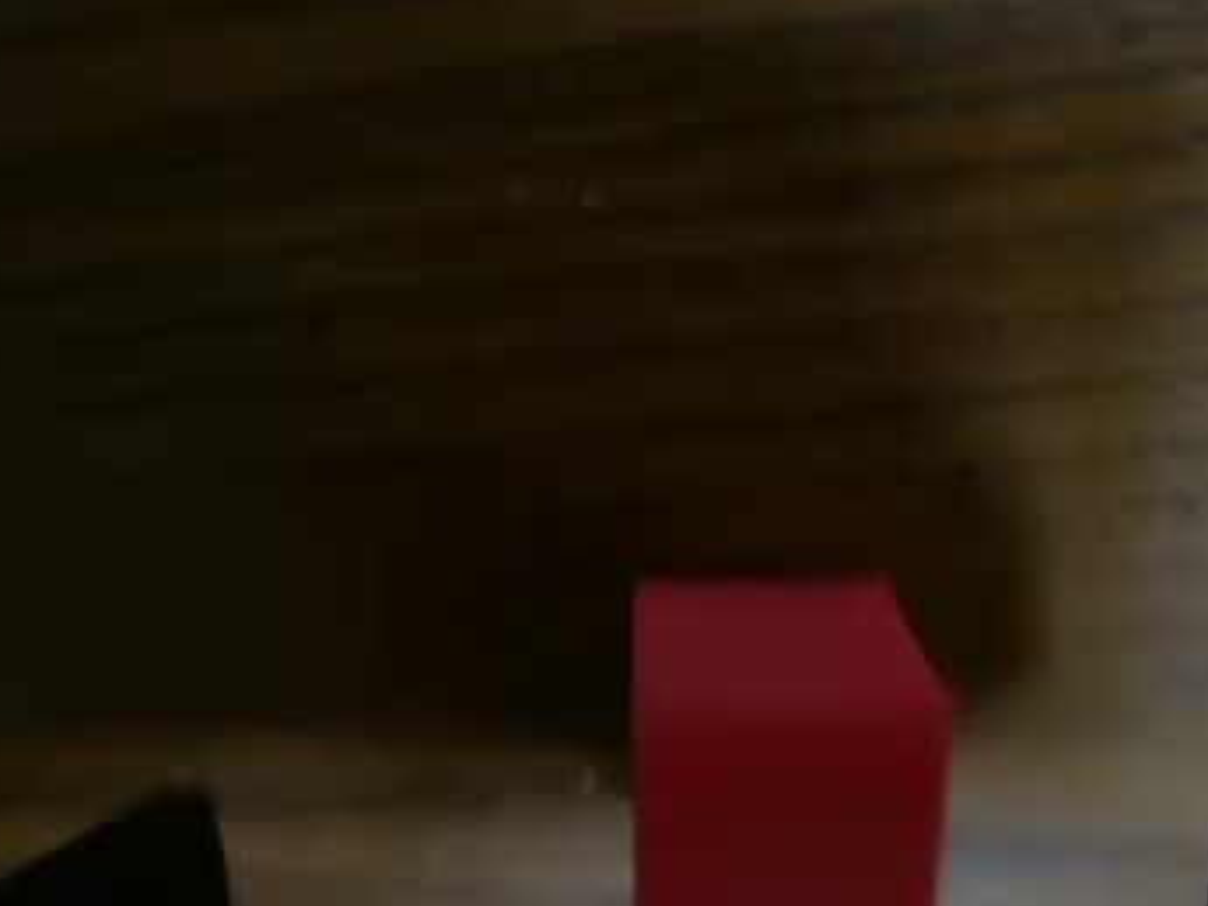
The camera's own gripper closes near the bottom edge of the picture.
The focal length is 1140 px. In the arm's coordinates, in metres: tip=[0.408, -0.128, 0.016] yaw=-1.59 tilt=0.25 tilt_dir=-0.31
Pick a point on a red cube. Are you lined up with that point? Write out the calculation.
Red cube: at (786, 767)
Spot straight below the gripper: (709, 865)
Offset right in the image: about 0.006 m
Offset up in the image: about 0.011 m
Image right, in the arm's axes = (cos(yaw), sin(yaw)) = (cos(-1.59), sin(-1.59)) = (-0.019, -1.000)
Image up, in the arm's axes = (-sin(yaw), cos(yaw)) = (1.000, -0.019)
Move = offset right * image right + offset up * image up = 0.006 * (-0.019, -1.000) + 0.011 * (1.000, -0.019) = (0.011, -0.006) m
Goal = tip + move = (0.408, -0.128) + (0.011, -0.006) = (0.419, -0.134) m
Distance to move = sqrt(0.011^2 + (-0.006)^2) = 0.013 m
Lined up (within 0.02 m)? 0.013 < 0.02, so yes
